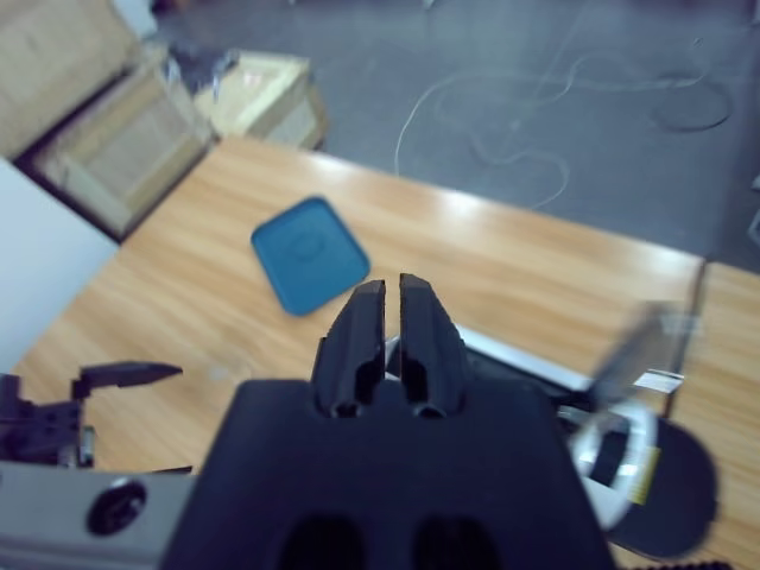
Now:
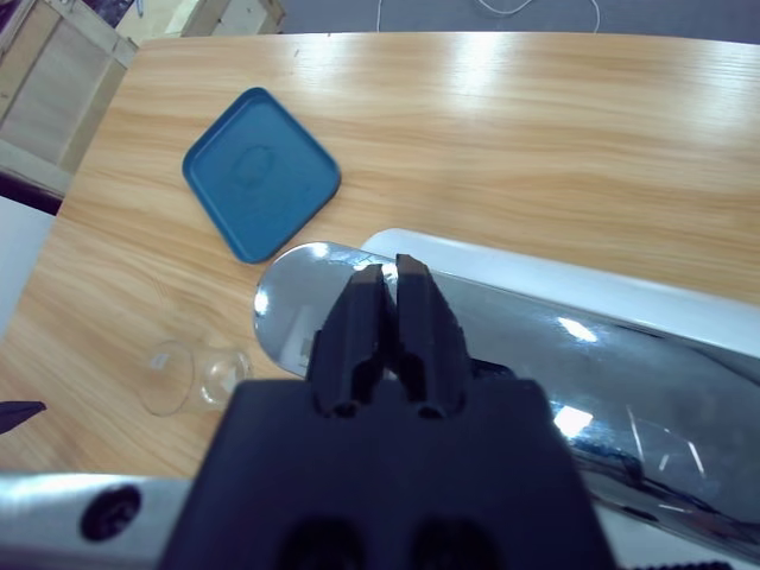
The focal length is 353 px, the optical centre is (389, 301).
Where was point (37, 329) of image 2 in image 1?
[82, 333]
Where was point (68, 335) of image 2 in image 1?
[114, 343]
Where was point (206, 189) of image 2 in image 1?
[265, 255]
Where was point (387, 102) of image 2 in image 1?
[409, 228]
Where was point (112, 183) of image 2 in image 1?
[184, 233]
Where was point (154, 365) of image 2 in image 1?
[192, 379]
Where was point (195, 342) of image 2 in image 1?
[232, 367]
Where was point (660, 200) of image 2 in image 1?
[572, 325]
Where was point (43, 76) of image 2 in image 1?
[133, 133]
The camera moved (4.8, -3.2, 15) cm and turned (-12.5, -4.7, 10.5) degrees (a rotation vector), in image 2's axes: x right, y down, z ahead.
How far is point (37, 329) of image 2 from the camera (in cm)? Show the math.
In image 1: (82, 333)
Lens distortion: too large to triangulate
Depth by eye ≈ 52.9 cm
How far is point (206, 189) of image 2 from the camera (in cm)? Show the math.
In image 1: (265, 255)
Lens distortion: small
With the camera's turn undone = (265, 255) rotated by (12.5, 4.7, -10.5) degrees = (278, 198)
Disparity in x = 278 − 206 = 72 px
Pixels from centre = 278 − 389 = -111 px
Depth = (focal length × move right − pixels from centre × move ahead) ÷ disparity = (353 × 4.8 − (-111) × 15) ÷ 72 = (1694.4 − (-1665)) ÷ 72 = 3359.4 ÷ 72 = 46.7 cm
